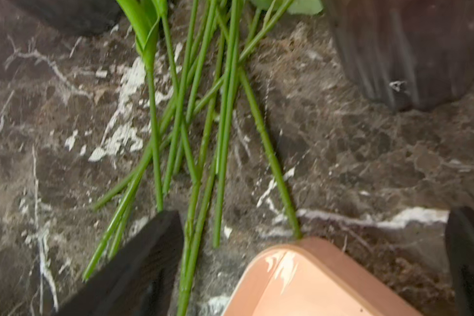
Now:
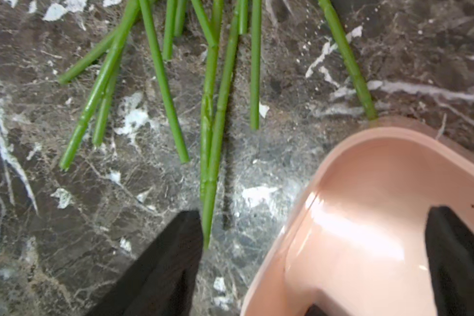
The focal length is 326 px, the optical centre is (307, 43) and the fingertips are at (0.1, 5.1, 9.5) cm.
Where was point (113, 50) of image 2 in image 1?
[131, 184]
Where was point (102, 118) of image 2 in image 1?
[117, 238]
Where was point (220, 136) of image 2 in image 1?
[196, 253]
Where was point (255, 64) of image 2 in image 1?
[223, 196]
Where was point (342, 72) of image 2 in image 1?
[280, 202]
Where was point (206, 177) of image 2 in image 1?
[182, 287]
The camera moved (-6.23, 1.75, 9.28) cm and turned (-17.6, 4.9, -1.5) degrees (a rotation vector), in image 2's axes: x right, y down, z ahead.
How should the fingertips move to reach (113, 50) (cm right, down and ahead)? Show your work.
Match in image 1: (131, 184)
Lens distortion: small, but non-square pixels can throw off triangulation
Estimated depth ≈ 19.1 cm
Right of the camera = (x - centre x) * depth / focal length = (113 - 307) * 19.1 / 326 = -11.4 cm
Down from the camera = (y - centre y) * depth / focal length = (50 - 43) * 19.1 / 326 = 0.4 cm
Offset = (right, down, depth) - fingertips = (-11.4, 0.4, 19.1) - (0.1, 5.1, 9.5) = (-11.5, -4.7, 9.6) cm
Would closing now pinch that exact spot? no
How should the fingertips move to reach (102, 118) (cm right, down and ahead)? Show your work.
Match in image 1: (117, 238)
Lens distortion: small
With the camera's turn undone = (117, 238) rotated by (17.6, -4.9, 1.5) degrees = (100, 121)
Disparity in y = 121 - 118 = 3 px, too small to triangulate
Estimated depth ≈ 19.7 cm
Right of the camera ≈ -12.4 cm
Down from the camera ≈ 4.2 cm
Offset = (right, down, depth) - fingertips = (-12.4, 4.2, 19.7) - (0.1, 5.1, 9.5) = (-12.5, -0.9, 10.2) cm
Would closing now pinch that exact spot? no
